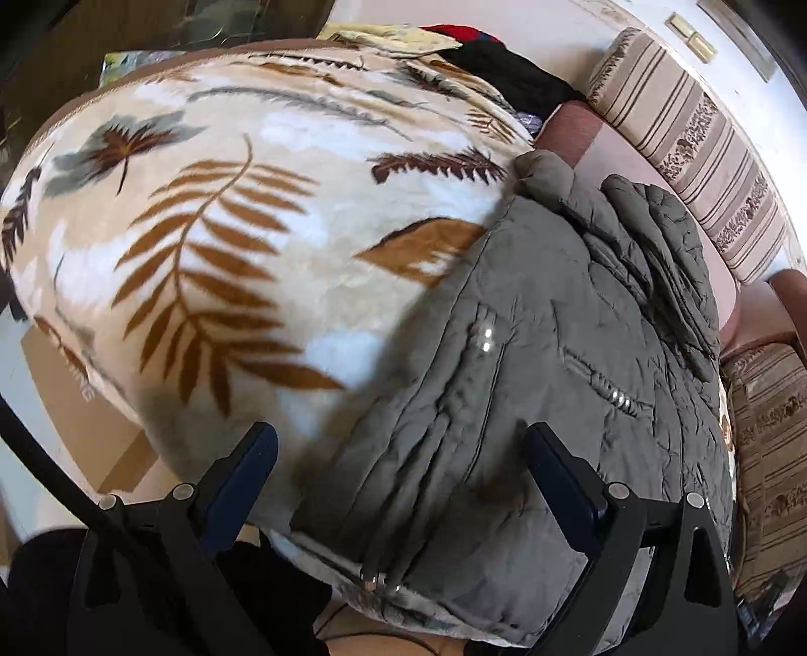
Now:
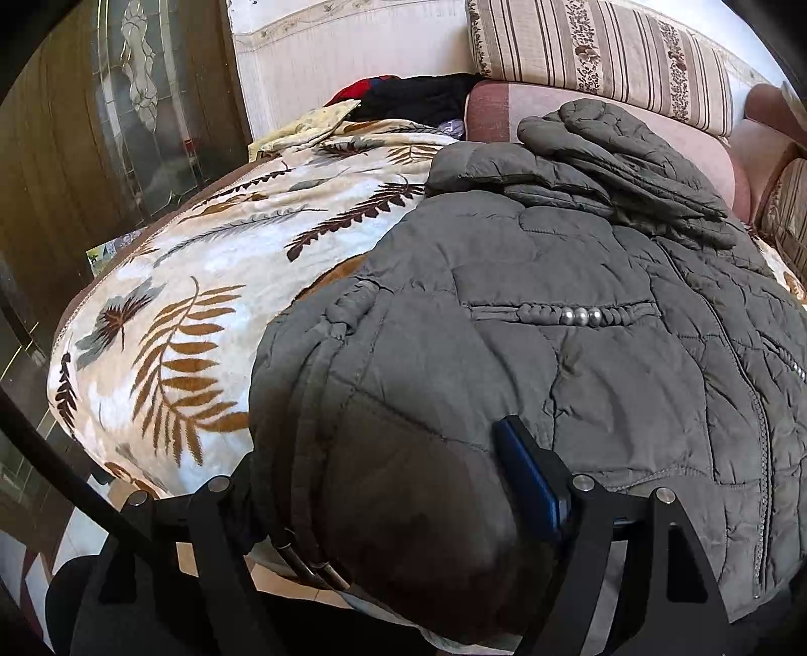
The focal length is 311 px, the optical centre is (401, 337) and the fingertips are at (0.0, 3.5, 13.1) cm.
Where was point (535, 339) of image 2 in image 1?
[596, 406]
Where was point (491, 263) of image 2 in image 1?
[579, 317]
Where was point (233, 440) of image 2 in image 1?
[289, 401]
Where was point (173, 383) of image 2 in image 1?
[198, 280]
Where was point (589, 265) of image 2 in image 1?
[629, 353]
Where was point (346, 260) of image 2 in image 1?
[438, 218]
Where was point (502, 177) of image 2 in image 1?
[591, 224]
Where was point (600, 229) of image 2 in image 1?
[636, 317]
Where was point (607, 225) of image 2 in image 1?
[639, 314]
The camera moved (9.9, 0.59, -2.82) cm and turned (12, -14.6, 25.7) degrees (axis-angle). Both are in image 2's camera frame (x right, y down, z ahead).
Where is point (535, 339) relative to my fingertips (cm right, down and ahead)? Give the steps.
In image 1: (596, 406)
Lens distortion: too large to triangulate
Estimated depth ≈ 14.3 cm
Right of the camera ≈ 6.6 cm
Down from the camera ≈ 0.1 cm
From the fingertips = (right, down, depth) - fingertips = (6.6, 0.1, 14.3) - (0.0, 3.5, 13.1) = (6.6, -3.4, 1.2) cm
Between the fingers? no
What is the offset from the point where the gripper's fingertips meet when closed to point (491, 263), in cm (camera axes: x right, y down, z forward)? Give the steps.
In image 1: (579, 317)
Lens distortion: too large to triangulate
Estimated depth ≈ 18.9 cm
Right of the camera ≈ 5.7 cm
Down from the camera ≈ -4.8 cm
From the fingertips = (right, down, depth) - fingertips = (5.7, -4.8, 18.9) - (0.0, 3.5, 13.1) = (5.7, -8.3, 5.8) cm
Between the fingers? no
